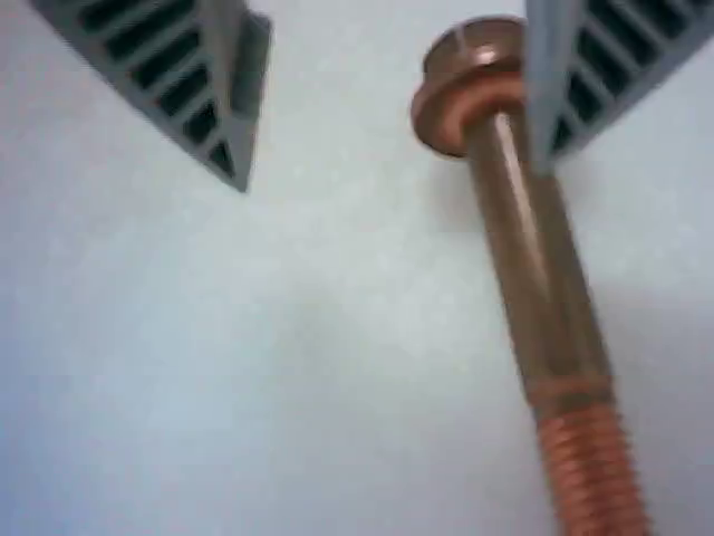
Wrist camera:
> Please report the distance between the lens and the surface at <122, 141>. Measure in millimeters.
154 millimeters
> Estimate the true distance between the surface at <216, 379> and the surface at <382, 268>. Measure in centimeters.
7.5 centimeters
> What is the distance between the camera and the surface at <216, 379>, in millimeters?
188 millimeters
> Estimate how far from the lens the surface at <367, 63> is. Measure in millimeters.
148 millimeters
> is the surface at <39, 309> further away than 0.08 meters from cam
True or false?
true
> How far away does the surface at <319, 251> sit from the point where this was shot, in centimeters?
17.0 centimeters
